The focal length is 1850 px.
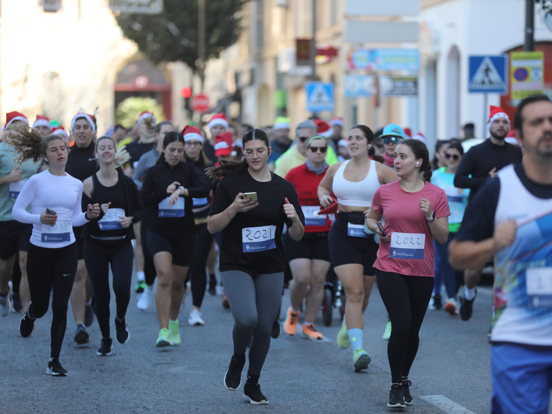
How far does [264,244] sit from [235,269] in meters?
0.27

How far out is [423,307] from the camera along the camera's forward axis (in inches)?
502

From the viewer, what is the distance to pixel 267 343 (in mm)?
12726

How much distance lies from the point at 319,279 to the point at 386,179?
2.52 meters

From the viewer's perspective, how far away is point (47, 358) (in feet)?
52.2

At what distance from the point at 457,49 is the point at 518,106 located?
129ft

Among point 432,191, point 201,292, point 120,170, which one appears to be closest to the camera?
point 432,191

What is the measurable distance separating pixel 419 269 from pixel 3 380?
353cm

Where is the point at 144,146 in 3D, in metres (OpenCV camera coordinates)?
(-1.74, -0.81, 24.37)

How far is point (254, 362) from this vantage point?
41.6 feet

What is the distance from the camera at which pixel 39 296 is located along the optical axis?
48.3 ft

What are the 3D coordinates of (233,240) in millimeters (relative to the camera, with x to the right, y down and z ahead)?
(-288, 229, 12639)

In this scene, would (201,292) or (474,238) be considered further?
(201,292)

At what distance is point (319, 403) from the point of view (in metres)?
12.8

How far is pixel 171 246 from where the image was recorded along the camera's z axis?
17.1 metres

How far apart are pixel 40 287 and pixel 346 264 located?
2548 millimetres

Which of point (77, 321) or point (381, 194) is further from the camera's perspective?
point (77, 321)

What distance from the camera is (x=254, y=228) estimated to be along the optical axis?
41.2 feet

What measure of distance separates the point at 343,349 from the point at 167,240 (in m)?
1.92

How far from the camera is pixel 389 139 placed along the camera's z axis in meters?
18.1

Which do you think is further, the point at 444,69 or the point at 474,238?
the point at 444,69

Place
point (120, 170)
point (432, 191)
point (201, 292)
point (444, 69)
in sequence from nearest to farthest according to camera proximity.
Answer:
point (432, 191) < point (120, 170) < point (201, 292) < point (444, 69)

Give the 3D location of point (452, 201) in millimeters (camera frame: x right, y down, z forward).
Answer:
(2071, -67, 21698)
